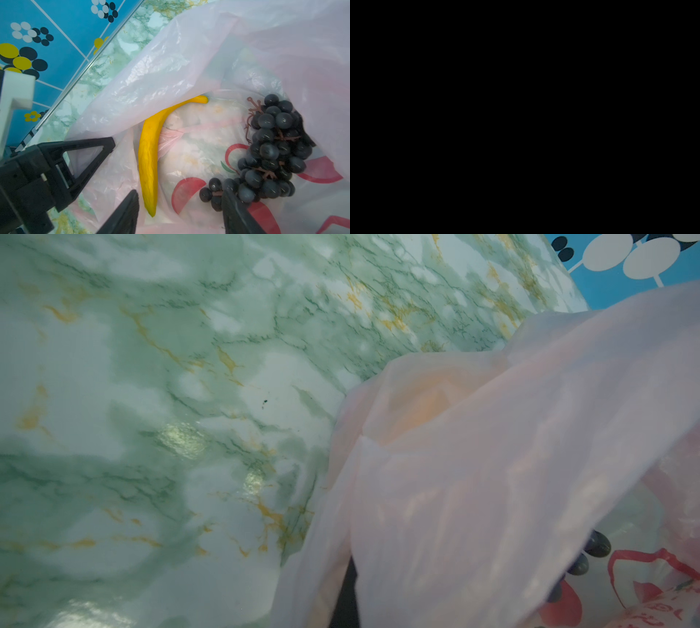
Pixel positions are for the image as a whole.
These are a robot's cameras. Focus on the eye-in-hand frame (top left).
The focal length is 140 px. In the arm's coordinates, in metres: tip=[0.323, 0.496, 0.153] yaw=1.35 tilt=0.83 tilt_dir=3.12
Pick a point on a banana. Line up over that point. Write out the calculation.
Banana: pixel (150, 159)
Where the gripper would land: (195, 182)
Gap right in the picture ≈ -0.062 m
Gap up in the picture ≈ 0.030 m
Picture right, in the arm's axes = (cos(yaw), sin(yaw)) = (cos(1.35), sin(1.35)) = (0.219, 0.976)
Picture up, in the arm's axes = (-sin(yaw), cos(yaw)) = (-0.976, 0.219)
Move = gap right * picture right + gap up * picture up = -0.062 * (0.219, 0.976) + 0.030 * (-0.976, 0.219) = (-0.043, -0.054) m
New position = tip + move = (0.323, 0.496) + (-0.043, -0.054) = (0.280, 0.442) m
Length of the move = sqrt((-0.043)^2 + (-0.054)^2) = 0.069 m
Lined up to begin with (within 0.02 m)? 0.069 >= 0.02, so no
